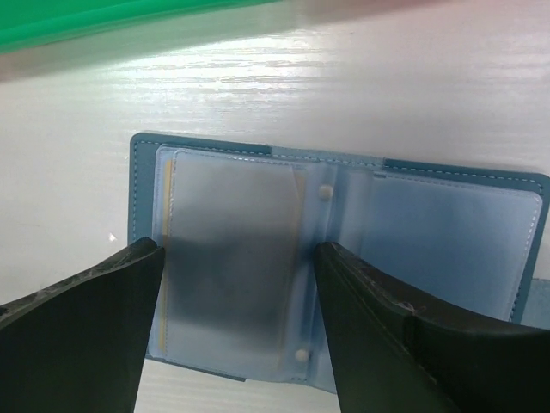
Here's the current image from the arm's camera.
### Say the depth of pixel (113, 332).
3.7 in.

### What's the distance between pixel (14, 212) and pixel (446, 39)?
7.7 in.

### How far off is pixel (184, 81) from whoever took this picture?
5.7 in.

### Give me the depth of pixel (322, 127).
5.8 in.

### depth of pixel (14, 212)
6.4 in.

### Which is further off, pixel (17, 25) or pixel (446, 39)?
Pixel (446, 39).

